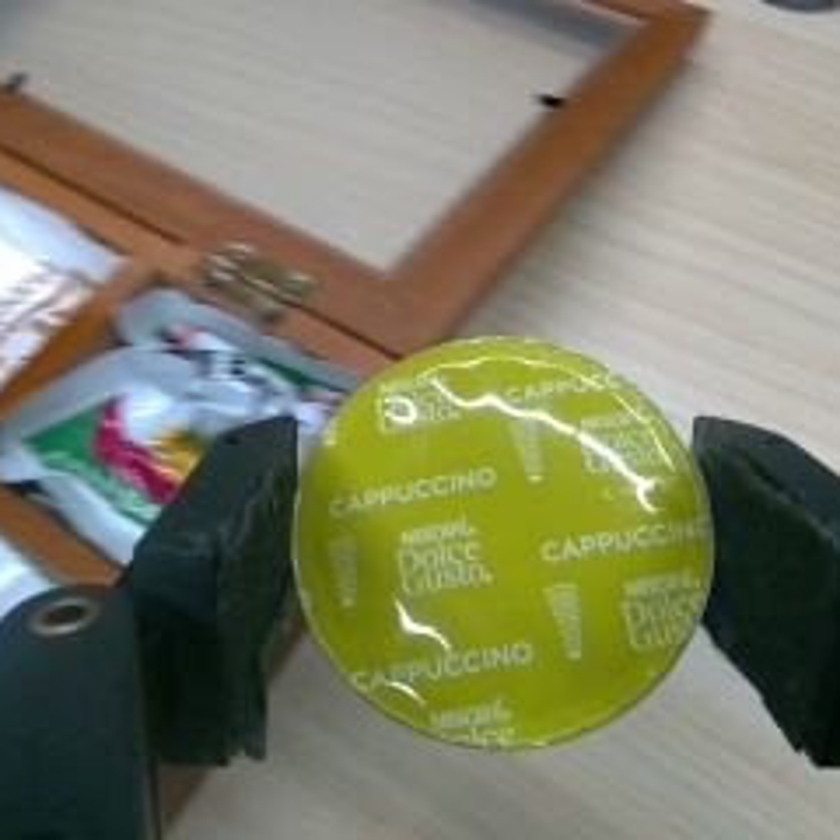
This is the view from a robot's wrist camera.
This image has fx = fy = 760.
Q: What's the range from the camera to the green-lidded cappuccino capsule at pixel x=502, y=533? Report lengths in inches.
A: 3.4 inches
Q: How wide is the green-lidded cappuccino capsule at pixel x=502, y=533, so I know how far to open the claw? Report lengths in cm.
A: 4.8 centimetres
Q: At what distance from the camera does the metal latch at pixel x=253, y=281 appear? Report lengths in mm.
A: 167 millimetres
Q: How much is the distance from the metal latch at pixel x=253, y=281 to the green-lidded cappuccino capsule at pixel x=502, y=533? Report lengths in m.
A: 0.102 metres
